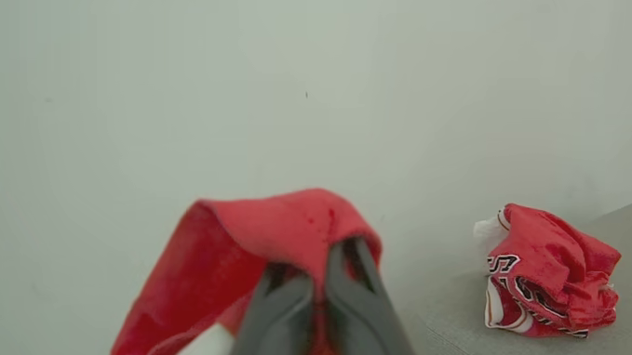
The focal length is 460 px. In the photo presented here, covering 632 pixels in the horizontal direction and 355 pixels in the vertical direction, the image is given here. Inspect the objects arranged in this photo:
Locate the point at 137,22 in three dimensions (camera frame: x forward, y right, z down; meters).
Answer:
(0.559, -0.221, -0.193)

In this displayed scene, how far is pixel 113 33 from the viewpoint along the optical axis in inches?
21.51

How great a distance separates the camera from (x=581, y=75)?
1147 mm

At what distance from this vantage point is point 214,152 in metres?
0.655

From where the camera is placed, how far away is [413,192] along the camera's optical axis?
2.996ft

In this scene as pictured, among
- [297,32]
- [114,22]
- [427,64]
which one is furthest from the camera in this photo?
[427,64]

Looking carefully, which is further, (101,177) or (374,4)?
(374,4)

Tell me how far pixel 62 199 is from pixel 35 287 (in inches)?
4.72

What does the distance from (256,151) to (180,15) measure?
0.716 feet

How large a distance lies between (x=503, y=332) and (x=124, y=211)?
52.1cm

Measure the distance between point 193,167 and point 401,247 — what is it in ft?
1.577

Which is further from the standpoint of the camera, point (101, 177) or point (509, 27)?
point (509, 27)

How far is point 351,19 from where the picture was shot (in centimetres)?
73.3

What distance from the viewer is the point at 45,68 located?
20.22 inches

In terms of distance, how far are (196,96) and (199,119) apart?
0.032 m

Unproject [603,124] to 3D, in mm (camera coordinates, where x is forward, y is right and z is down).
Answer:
(1274, 811, -151)

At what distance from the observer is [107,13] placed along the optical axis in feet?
1.765

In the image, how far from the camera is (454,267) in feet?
3.431

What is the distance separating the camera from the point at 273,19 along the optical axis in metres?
0.660

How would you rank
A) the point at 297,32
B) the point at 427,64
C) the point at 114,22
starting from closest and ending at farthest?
1. the point at 114,22
2. the point at 297,32
3. the point at 427,64

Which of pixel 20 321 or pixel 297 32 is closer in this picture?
pixel 20 321

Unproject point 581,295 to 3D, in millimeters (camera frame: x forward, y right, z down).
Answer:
(544, 323, 144)

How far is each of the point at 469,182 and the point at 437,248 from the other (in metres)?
0.163
